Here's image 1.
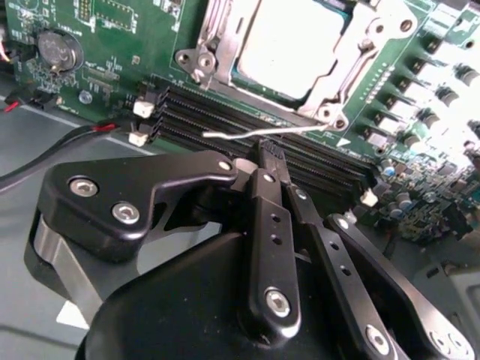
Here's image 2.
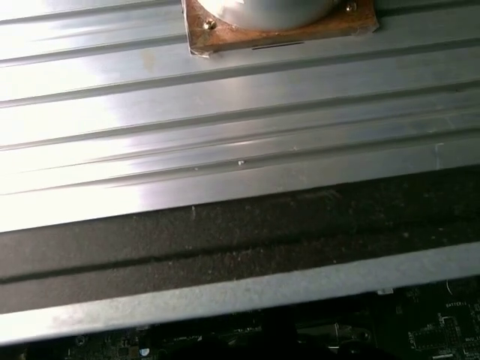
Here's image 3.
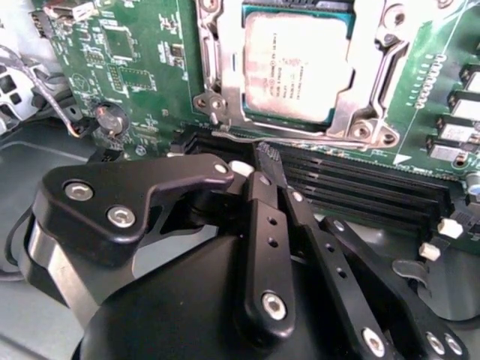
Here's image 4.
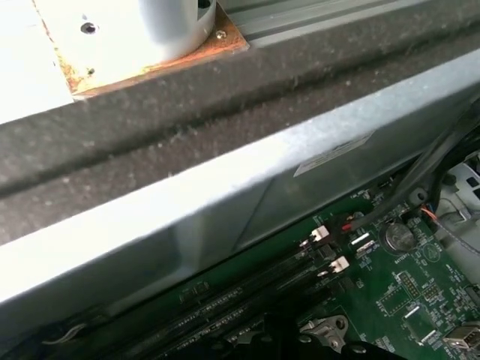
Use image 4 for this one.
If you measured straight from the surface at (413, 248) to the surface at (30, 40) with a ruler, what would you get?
Approximately 347 mm.
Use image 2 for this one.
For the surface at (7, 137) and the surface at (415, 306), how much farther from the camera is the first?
Around 53 mm deeper.
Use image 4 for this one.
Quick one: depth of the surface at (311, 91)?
It's 43 mm away.
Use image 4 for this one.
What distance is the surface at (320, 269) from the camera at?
180 mm.
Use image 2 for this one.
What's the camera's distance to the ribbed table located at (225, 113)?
That's 240 mm.
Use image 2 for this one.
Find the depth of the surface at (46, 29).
It's about 260 mm away.
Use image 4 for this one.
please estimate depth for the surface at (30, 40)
About 255 mm from the camera.
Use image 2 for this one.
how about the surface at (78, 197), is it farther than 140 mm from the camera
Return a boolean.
True
